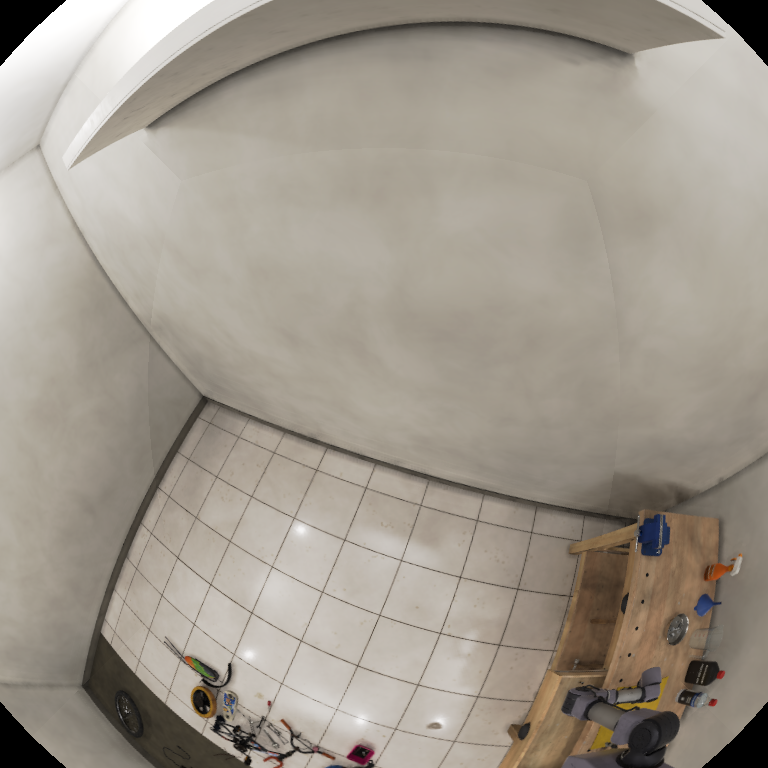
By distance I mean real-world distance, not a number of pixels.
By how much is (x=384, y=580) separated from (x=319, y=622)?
1.737 feet

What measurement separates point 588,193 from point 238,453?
103.39 inches

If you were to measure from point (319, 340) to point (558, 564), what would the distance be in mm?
2010

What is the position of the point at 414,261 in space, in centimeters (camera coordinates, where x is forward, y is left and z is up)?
(70.0, -7.6, 30.4)

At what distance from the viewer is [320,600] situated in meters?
1.568

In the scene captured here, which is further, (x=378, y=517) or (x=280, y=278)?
(x=378, y=517)

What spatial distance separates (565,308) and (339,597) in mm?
1964

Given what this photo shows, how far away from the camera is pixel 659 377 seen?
63.2 cm

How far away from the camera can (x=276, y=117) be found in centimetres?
45.8

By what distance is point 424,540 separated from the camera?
5.778 feet

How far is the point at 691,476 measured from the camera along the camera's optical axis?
2.913 ft

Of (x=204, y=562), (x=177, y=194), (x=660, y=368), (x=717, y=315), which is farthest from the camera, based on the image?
(x=204, y=562)

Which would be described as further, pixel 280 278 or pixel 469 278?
pixel 280 278

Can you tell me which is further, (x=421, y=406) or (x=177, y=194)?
(x=421, y=406)

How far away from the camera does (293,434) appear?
2275 mm

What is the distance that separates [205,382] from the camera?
85.49 inches

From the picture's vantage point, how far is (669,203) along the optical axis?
0.312m

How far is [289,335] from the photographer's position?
1168mm

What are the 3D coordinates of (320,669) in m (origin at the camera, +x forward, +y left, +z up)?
(1.270, 0.406, -1.824)

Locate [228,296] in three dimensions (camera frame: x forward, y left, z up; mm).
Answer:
(1090, 642, 361)

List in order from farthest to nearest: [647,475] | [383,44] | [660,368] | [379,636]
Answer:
[379,636], [647,475], [660,368], [383,44]

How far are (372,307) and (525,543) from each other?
178.9 cm

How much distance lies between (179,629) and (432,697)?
1892 mm
